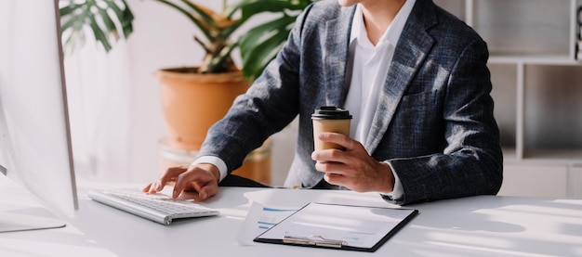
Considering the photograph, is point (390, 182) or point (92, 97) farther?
point (92, 97)

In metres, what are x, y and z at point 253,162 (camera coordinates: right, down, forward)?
(-0.15, 0.13, 3.24)

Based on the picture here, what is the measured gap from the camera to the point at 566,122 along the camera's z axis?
11.3ft

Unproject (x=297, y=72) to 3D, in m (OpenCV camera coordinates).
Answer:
(0.02, -0.14, 2.14)

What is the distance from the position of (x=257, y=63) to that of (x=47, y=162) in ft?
5.72

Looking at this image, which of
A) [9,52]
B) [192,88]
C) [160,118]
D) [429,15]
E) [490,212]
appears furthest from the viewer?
[160,118]

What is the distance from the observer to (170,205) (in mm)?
1537

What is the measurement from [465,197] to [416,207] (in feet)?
0.43

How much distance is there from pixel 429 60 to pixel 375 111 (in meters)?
0.18

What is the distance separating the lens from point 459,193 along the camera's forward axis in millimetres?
1624

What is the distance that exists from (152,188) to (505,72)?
2161 millimetres

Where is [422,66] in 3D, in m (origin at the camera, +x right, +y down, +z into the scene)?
(0.30, -0.14, 1.92)

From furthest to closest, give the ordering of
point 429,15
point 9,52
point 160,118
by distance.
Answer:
point 160,118, point 429,15, point 9,52

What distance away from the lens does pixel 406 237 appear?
1350mm

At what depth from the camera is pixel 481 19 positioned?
3469 millimetres

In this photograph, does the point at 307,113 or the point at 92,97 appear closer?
the point at 307,113

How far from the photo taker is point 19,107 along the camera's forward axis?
1.24m

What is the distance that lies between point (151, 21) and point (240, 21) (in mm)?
891

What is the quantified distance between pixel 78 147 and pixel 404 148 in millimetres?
1938

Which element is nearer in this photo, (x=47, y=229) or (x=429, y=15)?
(x=47, y=229)

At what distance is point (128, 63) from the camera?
3740mm

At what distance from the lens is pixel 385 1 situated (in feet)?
6.57

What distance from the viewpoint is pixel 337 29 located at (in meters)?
2.07
